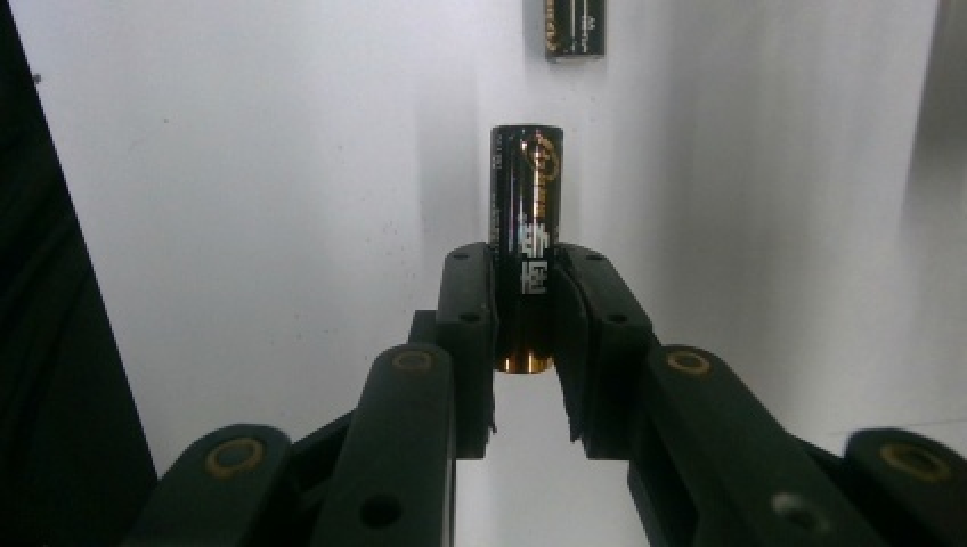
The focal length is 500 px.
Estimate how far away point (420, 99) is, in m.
0.125
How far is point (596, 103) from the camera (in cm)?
12.7
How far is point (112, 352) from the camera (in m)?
0.140
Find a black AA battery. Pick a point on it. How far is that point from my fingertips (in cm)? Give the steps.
Where the fingertips would meet: at (521, 302), depth ≈ 11.2 cm
Black AA battery: at (569, 39), depth ≈ 11.0 cm
Forward = object depth − fingertip depth = 11.0 − 11.2 = -0.2 cm
Right of the fingertips ≈ 1.1 cm
Down from the fingertips ≈ -5.9 cm
Total distance = √(forward² + right² + down²) = √((-0.2)² + 1.1² + (-5.9)²) = 6.0 cm
